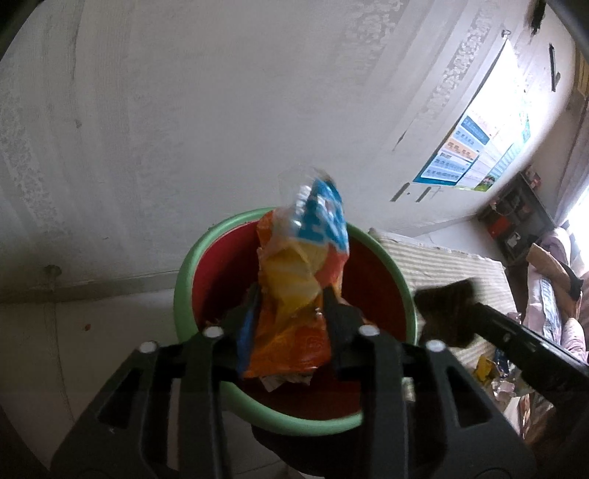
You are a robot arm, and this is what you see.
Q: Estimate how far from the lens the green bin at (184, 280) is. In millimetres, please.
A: approx. 157 millimetres
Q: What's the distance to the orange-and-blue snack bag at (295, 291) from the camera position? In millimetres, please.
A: approx. 104 millimetres
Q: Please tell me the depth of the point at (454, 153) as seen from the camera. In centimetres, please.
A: approx. 58.8 centimetres
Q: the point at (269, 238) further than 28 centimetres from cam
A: no
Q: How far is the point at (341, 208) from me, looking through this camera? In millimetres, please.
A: approx. 118 millimetres
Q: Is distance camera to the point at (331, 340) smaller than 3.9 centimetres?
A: no
